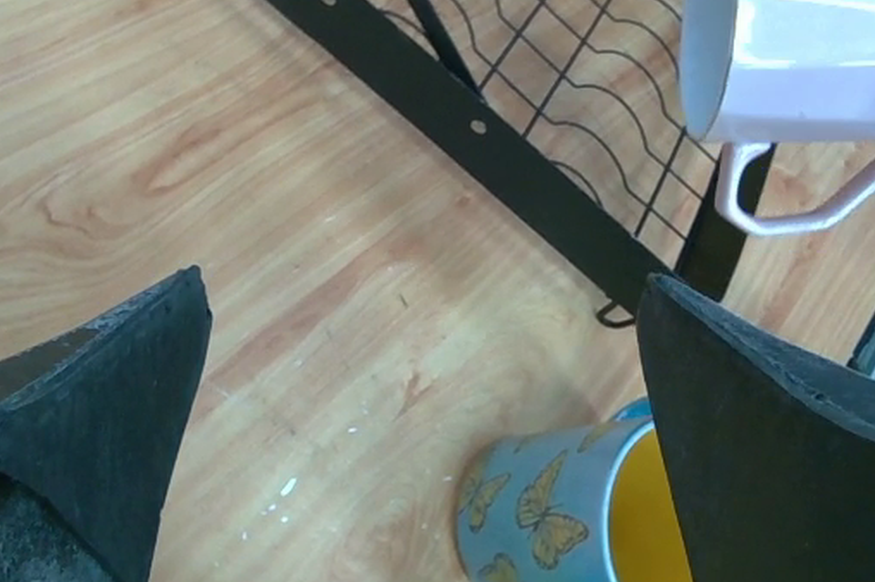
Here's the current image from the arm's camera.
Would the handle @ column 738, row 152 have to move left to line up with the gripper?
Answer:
yes
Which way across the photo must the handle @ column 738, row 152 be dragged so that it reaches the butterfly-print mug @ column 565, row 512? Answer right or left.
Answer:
left
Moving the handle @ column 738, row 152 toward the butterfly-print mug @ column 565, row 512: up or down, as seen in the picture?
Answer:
down
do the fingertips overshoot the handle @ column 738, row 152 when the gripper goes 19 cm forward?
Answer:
yes
